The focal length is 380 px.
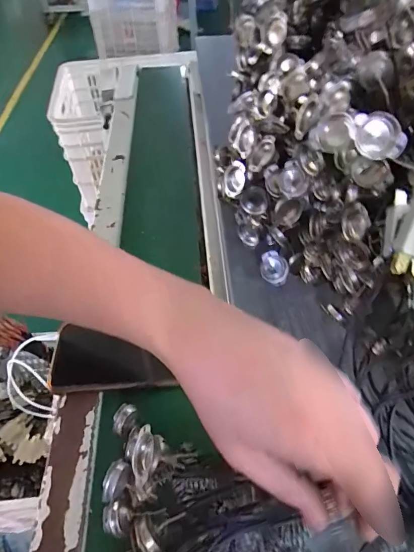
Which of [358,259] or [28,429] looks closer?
[358,259]

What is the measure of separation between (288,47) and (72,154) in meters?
0.75

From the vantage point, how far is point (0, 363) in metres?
0.91

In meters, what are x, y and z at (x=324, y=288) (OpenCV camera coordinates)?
(0.119, 0.012, 0.379)

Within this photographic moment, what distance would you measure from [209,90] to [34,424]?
95.6 cm

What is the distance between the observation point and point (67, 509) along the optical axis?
0.29 metres

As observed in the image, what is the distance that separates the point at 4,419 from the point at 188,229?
1.954 ft

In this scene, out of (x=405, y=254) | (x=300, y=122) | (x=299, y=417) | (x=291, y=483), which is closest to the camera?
(x=299, y=417)

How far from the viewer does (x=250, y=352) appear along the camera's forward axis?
20.9 cm

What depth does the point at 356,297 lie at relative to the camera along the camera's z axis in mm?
371

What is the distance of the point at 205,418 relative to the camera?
0.685 feet

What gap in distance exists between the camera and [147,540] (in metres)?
0.24

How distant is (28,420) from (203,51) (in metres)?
0.98

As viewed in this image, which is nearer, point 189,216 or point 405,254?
point 405,254

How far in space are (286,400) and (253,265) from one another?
22.6cm

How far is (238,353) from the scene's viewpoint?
8.16 inches

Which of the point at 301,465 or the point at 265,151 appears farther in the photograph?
the point at 265,151

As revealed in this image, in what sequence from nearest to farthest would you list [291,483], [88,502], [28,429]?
1. [291,483]
2. [88,502]
3. [28,429]

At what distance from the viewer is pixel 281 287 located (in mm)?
389

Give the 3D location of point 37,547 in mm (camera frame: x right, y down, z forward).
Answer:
(-126, 201, 278)

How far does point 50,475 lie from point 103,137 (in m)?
0.86

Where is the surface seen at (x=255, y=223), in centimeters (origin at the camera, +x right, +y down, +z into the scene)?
(5.2, -5.7, 40.5)

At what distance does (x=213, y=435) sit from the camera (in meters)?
0.21
